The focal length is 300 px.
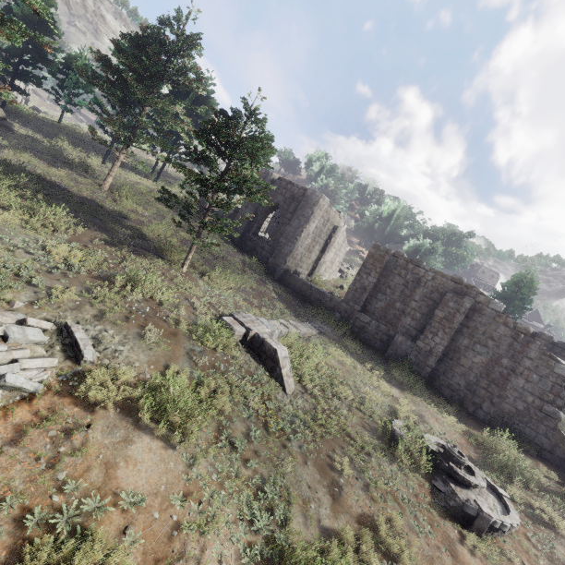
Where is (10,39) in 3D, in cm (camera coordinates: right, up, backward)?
(-790, 707, -839)

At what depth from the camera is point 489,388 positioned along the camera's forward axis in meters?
15.0

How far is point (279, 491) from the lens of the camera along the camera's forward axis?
258 inches

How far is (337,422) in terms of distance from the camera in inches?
387

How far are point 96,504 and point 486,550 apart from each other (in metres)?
9.37

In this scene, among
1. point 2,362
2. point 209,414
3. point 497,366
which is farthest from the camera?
point 497,366

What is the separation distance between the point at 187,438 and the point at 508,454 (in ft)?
45.1

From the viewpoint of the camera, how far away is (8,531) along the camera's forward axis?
373 cm

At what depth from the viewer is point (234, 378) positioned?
8.57 m

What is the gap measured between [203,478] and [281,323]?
826 centimetres

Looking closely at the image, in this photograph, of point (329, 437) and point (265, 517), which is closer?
point (265, 517)

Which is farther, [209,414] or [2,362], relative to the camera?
[209,414]

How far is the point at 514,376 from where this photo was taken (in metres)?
14.6

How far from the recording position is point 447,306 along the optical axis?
1612 centimetres

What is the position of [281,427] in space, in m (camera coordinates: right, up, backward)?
(-0.04, -4.02, -8.26)

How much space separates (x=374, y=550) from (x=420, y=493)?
3.18 meters

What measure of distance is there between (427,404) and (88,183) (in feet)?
73.1

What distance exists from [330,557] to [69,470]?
4.85m

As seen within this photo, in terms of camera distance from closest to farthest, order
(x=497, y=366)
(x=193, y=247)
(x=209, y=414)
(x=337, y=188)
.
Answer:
(x=209, y=414) → (x=193, y=247) → (x=497, y=366) → (x=337, y=188)

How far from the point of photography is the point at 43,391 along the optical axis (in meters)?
5.41

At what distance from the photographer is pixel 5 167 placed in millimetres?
12431

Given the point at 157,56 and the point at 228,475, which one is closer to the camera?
the point at 228,475

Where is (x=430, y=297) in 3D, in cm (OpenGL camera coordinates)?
(846, -86, -1695)
